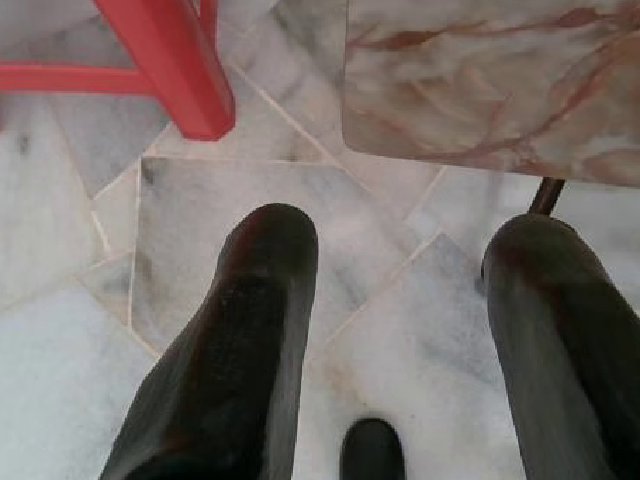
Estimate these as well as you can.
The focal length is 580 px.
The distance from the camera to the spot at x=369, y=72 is 0.352 m.
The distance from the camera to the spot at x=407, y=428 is 0.642 m.
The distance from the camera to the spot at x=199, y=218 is 0.707 m.
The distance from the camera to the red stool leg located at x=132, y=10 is 0.501 m.
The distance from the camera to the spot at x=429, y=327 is 0.667 m.
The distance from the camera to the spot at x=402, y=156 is 0.460 m.
